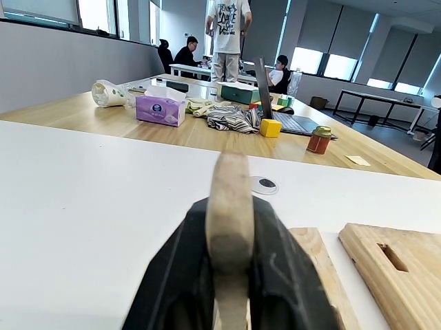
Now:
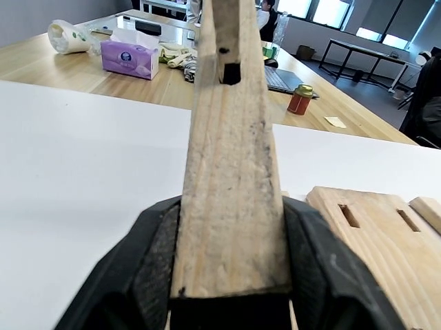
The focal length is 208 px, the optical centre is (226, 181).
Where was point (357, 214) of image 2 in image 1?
[402, 255]
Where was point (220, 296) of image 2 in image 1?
moved
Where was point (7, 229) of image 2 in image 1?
[27, 260]
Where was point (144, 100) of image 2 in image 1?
[171, 142]
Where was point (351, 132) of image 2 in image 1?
[376, 169]
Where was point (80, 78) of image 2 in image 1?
[115, 125]
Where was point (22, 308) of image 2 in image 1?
out of view
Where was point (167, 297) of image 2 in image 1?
on the gripper
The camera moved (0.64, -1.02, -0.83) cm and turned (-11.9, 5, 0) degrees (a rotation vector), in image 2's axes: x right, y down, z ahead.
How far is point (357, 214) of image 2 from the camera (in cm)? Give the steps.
In image 1: (402, 255)
Lens distortion: small
Without the rotation = (402, 255) rotated by (11.9, -5, 0) degrees = (366, 206)
Disparity in x = 366 - 357 = 9 px, too small to triangulate
Depth ≈ 25.5 cm
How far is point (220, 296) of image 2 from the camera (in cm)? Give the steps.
In image 1: it moved, so can't triangulate
Depth ≈ 6.6 cm
